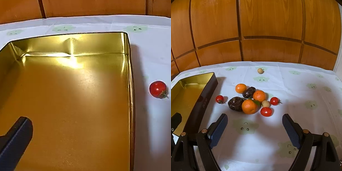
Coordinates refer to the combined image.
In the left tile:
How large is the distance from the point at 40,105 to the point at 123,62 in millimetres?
176

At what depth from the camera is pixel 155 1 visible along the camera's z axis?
1.512ft

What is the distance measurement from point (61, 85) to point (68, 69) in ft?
0.137

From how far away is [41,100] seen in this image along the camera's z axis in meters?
0.289

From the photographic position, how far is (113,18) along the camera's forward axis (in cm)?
49.6

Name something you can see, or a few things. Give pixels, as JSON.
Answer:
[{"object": "empty gold-lined rectangular tin", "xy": [130, 68]}]

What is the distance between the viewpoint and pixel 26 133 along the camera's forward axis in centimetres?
10.0

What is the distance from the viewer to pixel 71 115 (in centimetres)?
25.8

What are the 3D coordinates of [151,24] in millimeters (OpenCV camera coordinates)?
(189, -175, 440)

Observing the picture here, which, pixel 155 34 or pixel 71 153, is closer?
pixel 71 153

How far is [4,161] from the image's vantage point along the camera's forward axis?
0.241 ft

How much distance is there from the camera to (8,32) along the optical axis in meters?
0.543

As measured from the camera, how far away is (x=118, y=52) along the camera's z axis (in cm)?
34.1

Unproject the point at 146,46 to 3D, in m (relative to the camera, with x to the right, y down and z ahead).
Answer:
(0.138, -0.086, 0.361)

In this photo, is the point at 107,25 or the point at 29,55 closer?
the point at 29,55

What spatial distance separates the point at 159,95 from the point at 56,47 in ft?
0.773

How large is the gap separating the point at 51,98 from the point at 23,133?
19.4 centimetres

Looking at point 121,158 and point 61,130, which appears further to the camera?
point 61,130
